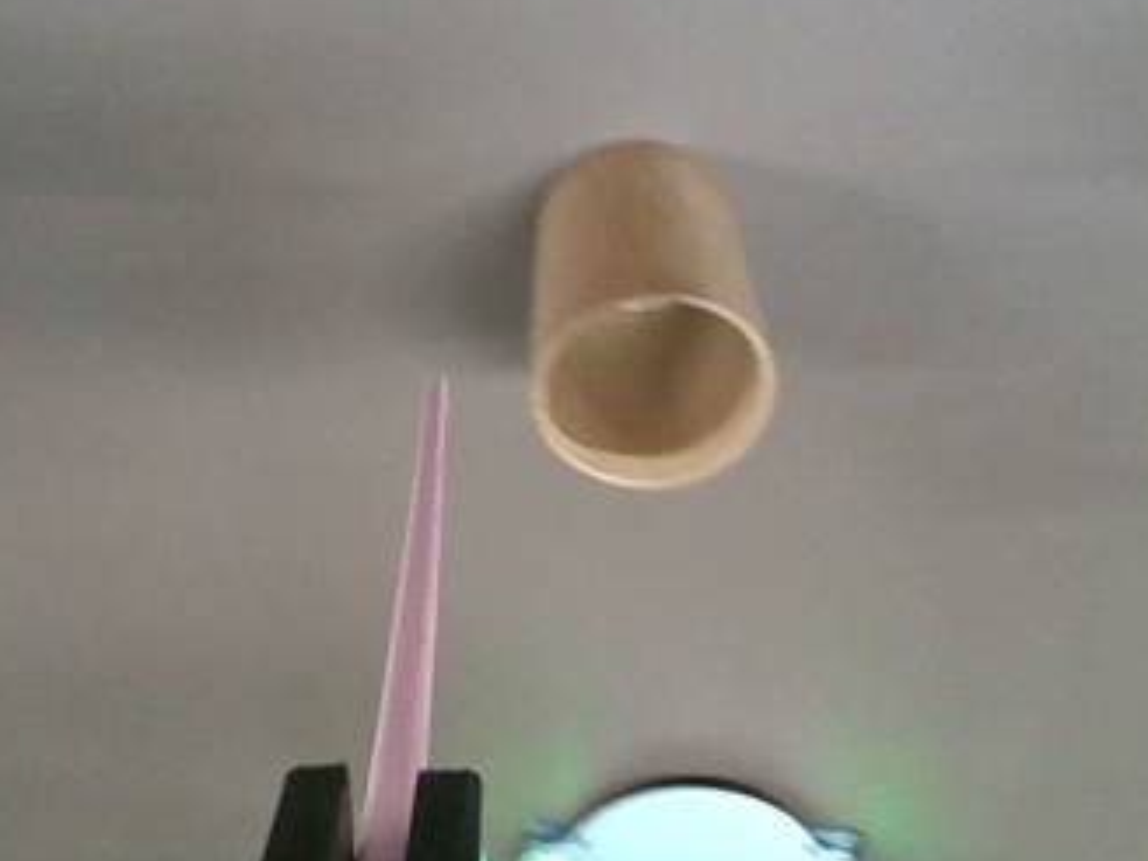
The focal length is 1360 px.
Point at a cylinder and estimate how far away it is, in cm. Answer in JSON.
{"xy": [649, 351], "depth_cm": 53.3}
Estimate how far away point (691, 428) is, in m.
0.493
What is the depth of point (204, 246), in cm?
58.5
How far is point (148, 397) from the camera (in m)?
0.628
